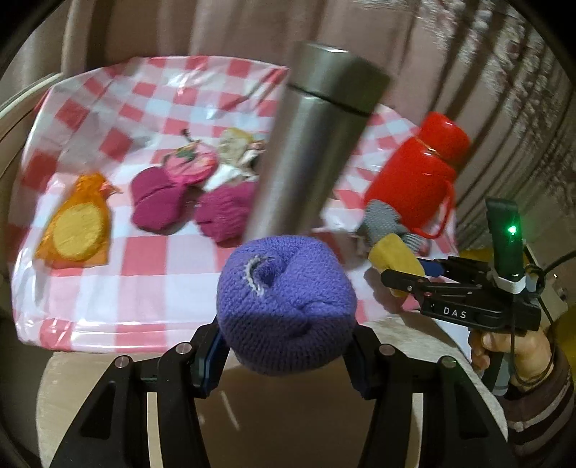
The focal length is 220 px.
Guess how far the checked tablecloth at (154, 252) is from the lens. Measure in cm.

21.8

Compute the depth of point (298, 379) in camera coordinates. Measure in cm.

17.6

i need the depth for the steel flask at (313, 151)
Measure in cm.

11.8

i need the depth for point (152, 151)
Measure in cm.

32.9

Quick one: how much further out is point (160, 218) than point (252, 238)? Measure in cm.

3.0

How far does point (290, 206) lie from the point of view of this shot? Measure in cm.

15.1

